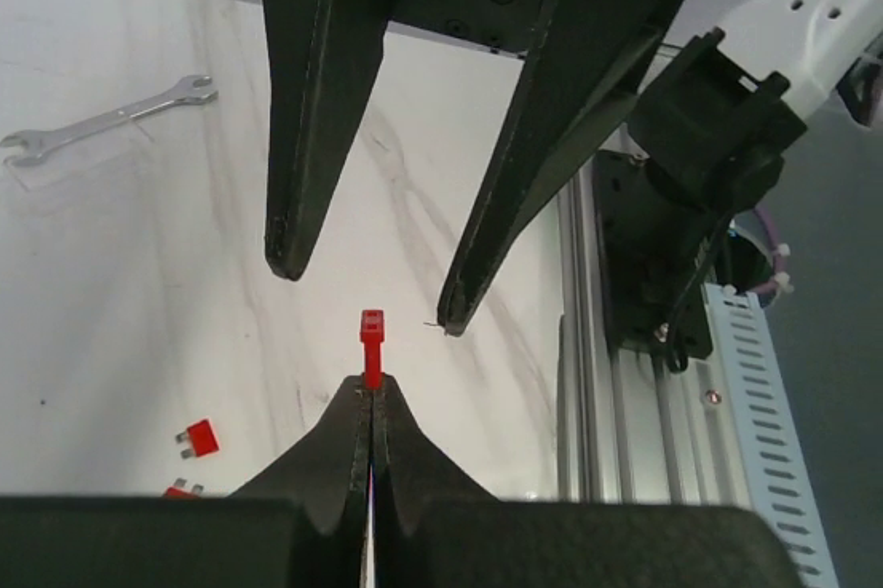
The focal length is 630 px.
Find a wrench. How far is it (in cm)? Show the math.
Location: (192, 90)
Edges: (23, 149), (213, 87)
Span in the image = sqrt((213 - 23)**2 + (149 - 87)**2) = 200 px
Physical span ~ 15.1 cm
Distance from the camera = focal length * physical span / span in the image = 630 * 15.1 / 200 = 47.6 cm
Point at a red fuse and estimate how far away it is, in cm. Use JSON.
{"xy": [374, 323], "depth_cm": 14.4}
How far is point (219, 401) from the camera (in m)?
0.351
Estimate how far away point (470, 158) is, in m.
0.504
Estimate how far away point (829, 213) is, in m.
0.532
